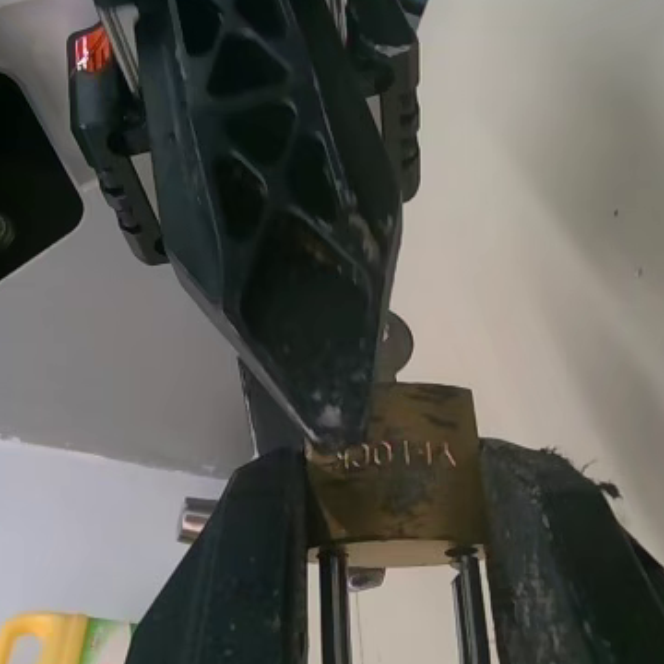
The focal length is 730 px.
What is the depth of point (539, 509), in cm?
7.4
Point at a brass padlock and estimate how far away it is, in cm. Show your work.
Position in the image: (397, 497)
Endpoints: (387, 385), (403, 565)
Span in pixels = √((403 − 387)² + (565 − 385)²) = 181 px
Actual span ≈ 2.4 cm
Distance from the camera = focal length × actual span / span in pixels = 730 × 2.4 / 181 = 9.7 cm
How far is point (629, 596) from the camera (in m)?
0.07
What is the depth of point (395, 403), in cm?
9.6
